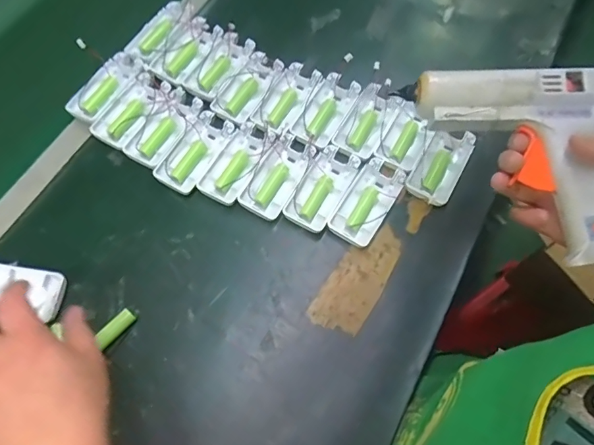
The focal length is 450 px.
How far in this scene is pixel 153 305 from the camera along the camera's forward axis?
0.42 m

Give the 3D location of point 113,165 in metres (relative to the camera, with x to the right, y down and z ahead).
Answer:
(-0.196, -0.061, 0.484)

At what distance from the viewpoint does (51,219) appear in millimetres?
446

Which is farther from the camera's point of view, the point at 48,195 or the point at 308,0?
the point at 308,0

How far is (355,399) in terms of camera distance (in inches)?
15.43

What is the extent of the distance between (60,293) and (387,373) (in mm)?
306

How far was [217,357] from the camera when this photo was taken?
15.99 inches

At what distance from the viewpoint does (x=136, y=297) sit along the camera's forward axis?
426mm

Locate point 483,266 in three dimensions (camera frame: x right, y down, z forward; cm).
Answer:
(47.1, 11.2, 114.1)

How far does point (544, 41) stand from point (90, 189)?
21.65 inches

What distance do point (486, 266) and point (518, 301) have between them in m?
0.42

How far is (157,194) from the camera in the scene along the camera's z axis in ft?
1.55

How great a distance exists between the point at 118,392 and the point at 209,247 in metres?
0.15

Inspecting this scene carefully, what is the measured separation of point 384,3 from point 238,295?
0.43 m

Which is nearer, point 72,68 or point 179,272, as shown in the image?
point 179,272

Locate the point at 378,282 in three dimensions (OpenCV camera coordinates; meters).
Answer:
(0.080, 0.058, 0.441)

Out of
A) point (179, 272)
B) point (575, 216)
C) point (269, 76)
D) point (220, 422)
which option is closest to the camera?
point (575, 216)

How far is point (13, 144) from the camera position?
22.44 inches

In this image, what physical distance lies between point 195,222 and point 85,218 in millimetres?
109

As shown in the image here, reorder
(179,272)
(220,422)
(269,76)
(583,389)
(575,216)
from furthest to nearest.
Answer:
(269,76), (179,272), (220,422), (575,216), (583,389)

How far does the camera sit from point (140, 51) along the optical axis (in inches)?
21.28

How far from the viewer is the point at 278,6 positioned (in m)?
0.59

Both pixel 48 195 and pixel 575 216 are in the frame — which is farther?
pixel 48 195
